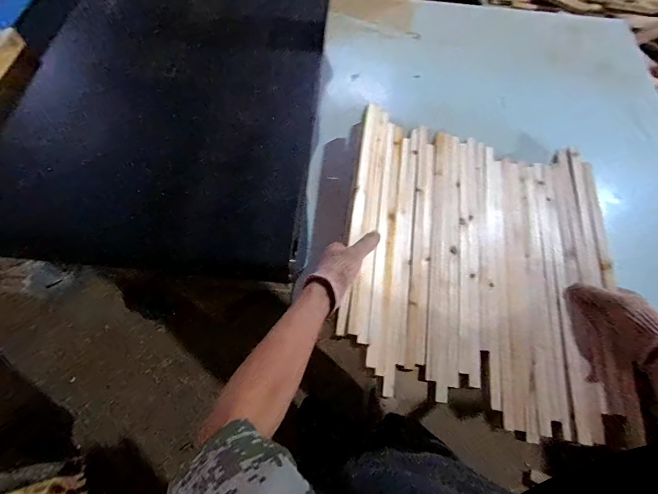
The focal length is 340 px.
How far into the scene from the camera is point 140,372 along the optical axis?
141.2cm

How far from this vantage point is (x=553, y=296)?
1.866ft

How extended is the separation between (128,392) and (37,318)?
434mm

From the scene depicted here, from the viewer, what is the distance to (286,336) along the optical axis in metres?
0.45

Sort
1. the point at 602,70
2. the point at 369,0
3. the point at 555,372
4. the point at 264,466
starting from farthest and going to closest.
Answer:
the point at 369,0 > the point at 602,70 > the point at 555,372 > the point at 264,466

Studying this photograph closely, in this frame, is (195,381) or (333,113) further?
(195,381)

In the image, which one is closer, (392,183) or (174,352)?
(392,183)

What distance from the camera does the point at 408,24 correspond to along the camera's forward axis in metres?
1.02

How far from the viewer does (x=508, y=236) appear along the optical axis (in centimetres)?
62.0

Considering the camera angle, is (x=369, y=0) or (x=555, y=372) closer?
(x=555, y=372)

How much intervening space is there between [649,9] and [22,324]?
2.38 m

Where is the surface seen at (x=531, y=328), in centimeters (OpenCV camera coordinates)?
(32.9, 13.2, 55.2)

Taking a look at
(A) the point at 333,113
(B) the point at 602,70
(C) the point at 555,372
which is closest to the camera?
(C) the point at 555,372

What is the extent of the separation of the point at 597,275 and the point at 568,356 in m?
0.15

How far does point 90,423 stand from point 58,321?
407 millimetres

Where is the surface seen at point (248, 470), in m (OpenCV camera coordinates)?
(-0.066, 0.183, 0.279)

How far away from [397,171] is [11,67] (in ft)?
3.16

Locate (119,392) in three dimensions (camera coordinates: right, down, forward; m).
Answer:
(-0.839, 0.581, 1.359)

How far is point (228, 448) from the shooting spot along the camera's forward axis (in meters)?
0.31

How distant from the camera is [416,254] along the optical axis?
1.965 ft

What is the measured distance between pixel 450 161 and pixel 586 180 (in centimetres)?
26.3

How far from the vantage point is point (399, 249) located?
0.59 metres

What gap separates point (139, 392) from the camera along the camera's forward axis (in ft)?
4.57
